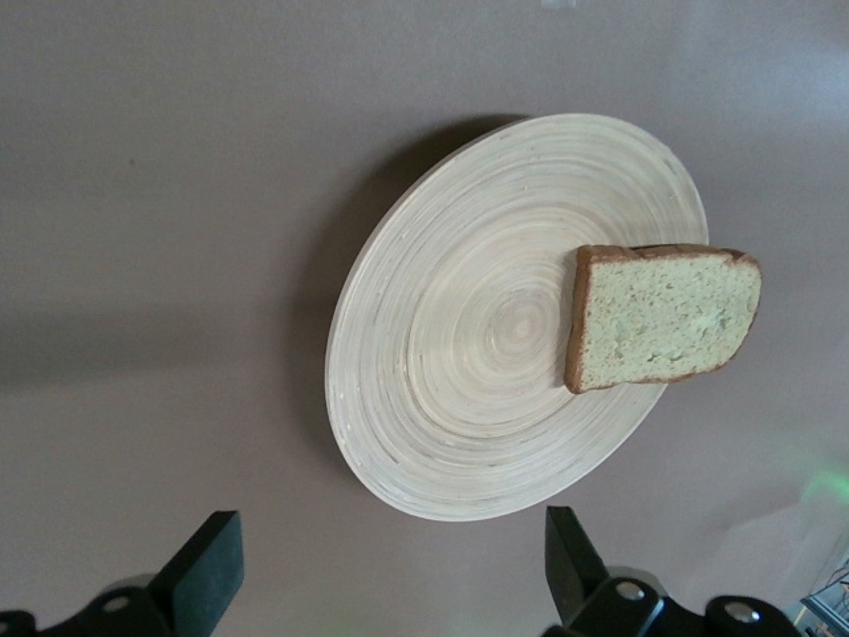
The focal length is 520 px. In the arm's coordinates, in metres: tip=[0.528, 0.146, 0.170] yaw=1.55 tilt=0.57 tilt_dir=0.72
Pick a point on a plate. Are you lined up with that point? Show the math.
Plate: at (458, 424)
Where the gripper would land: (292, 298)
Error right in the picture ≈ 0.104 m
Error up in the picture ≈ -0.118 m
Picture right, in the arm's axes = (cos(yaw), sin(yaw)) = (cos(1.55), sin(1.55)) = (0.021, 1.000)
Picture up, in the arm's axes = (-sin(yaw), cos(yaw)) = (-1.000, 0.021)
Move = error right × picture right + error up × picture up = 0.104 × (0.021, 1.000) + (-0.118) × (-1.000, 0.021) = (0.120, 0.102) m
Target = tip + move = (0.528, 0.146) + (0.120, 0.102) = (0.648, 0.248) m
Distance to move = √(0.120² + 0.102²) = 0.157 m
Lined up (within 0.02 m)? 0.157 ≥ 0.02, so no
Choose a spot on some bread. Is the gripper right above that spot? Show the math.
Bread: at (661, 312)
Where the gripper would land: (292, 298)
Error right in the picture ≈ 0.256 m
Error up in the picture ≈ -0.043 m
Picture right, in the arm's axes = (cos(yaw), sin(yaw)) = (cos(1.55), sin(1.55)) = (0.021, 1.000)
Picture up, in the arm's axes = (-sin(yaw), cos(yaw)) = (-1.000, 0.021)
Move = error right × picture right + error up × picture up = 0.256 × (0.021, 1.000) + (-0.043) × (-1.000, 0.021) = (0.048, 0.255) m
Target = tip + move = (0.528, 0.146) + (0.048, 0.255) = (0.576, 0.401) m
Distance to move = √(0.048² + 0.255²) = 0.259 m
Lined up (within 0.02 m)? 0.259 ≥ 0.02, so no
